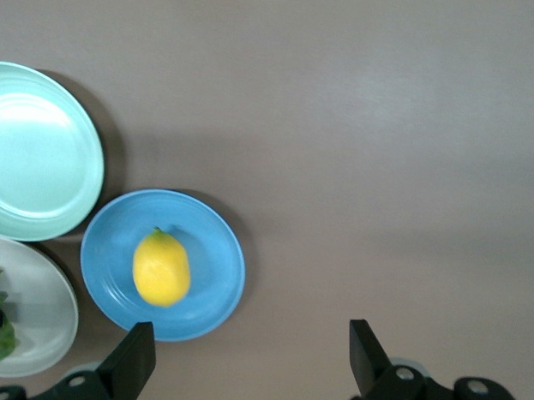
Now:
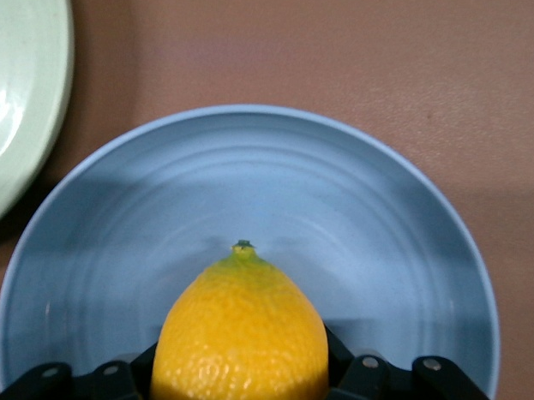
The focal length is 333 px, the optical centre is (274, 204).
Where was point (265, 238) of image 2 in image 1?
[169, 226]
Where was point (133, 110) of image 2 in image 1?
[119, 181]
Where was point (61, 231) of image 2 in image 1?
[99, 226]
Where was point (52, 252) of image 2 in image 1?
[96, 232]
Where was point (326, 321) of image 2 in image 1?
[192, 254]
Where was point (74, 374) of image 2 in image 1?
on the gripper
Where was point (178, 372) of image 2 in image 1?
[136, 265]
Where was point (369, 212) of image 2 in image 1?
[202, 218]
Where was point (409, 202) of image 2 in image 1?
[213, 216]
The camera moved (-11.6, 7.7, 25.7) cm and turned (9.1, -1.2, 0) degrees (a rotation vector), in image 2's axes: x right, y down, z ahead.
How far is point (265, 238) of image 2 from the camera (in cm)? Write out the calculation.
In image 1: (169, 226)
Lens distortion: small
Corrected for the turn = (169, 226) rotated by (-9.1, 1.2, 0) degrees = (174, 280)
Shift in x = 174 - 265 = -91 px
Pixels from centre = 174 - 274 = -100 px
Depth = (focal length * move right - pixels from centre * move ahead) / shift = (333 * (-11.6) - (-100) * 25.7) / (-91) = (-3862.8 - (-2570)) / (-91) = -1292.8 / (-91) = 14.2 cm
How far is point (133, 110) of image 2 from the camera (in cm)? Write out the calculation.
In image 1: (119, 181)
Lens distortion: small
Corrected for the turn = (119, 181) rotated by (-9.1, 1.2, 0) degrees = (127, 234)
Shift in y = 234 - 110 = 124 px
Pixels from centre = 234 - 204 = 30 px
Depth = (focal length * move down - pixels from centre * move ahead) / shift = (333 * 7.7 - 30 * 25.7) / 124 = (2564.1 - 771) / 124 = 1793.1 / 124 = 14.5 cm
